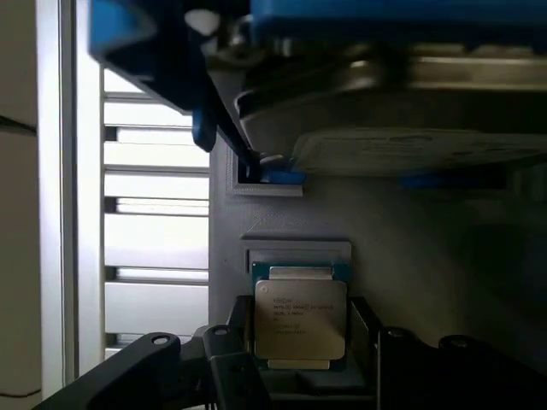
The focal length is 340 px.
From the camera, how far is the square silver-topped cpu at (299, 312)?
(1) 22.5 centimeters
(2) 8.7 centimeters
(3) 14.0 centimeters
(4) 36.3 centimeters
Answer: (3)
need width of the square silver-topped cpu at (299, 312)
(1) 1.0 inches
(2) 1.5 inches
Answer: (2)
